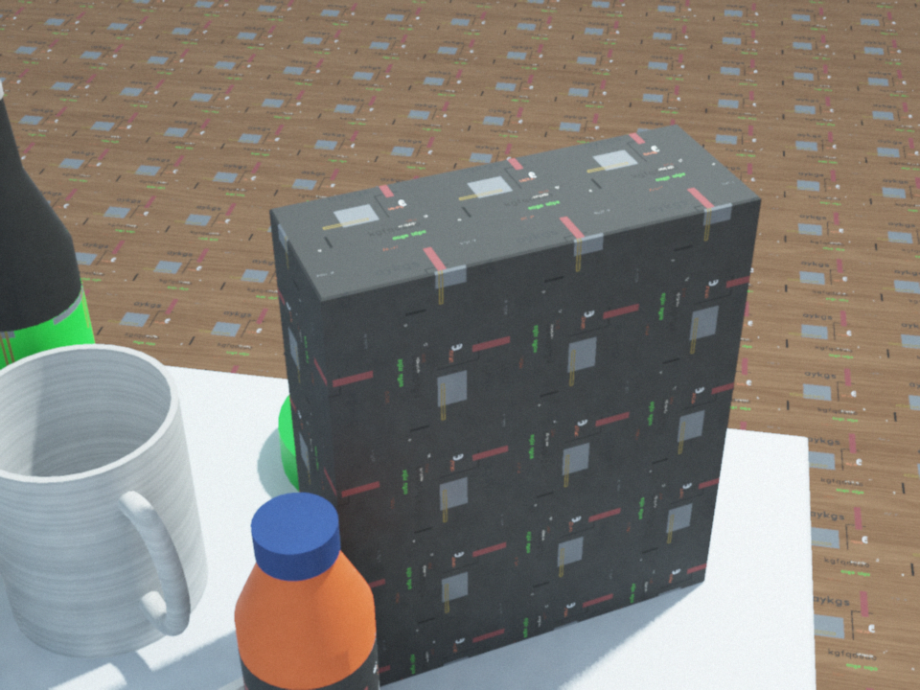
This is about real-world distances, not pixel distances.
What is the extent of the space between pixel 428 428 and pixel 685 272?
0.373 ft

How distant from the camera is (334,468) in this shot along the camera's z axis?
19.62 inches

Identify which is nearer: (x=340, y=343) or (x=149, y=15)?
(x=340, y=343)

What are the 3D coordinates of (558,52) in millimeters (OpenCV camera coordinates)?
(221, -660, 3040)

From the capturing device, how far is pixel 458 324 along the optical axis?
18.97 inches

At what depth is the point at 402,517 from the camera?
0.527m

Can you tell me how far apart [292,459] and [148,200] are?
6.432ft

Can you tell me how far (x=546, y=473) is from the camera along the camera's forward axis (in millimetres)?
545

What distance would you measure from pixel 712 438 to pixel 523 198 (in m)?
0.143

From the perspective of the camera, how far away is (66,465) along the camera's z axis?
2.084 ft

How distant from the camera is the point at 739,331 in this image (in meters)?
0.540

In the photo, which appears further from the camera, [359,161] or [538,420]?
[359,161]

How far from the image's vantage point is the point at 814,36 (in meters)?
3.096

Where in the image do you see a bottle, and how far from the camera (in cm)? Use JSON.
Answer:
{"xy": [304, 604], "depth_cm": 46.3}

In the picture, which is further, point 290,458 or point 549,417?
point 290,458

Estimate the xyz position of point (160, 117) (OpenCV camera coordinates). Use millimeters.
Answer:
(-622, -473, 2803)

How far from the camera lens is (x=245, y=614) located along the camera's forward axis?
47.5 centimetres

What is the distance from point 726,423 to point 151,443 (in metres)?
0.239
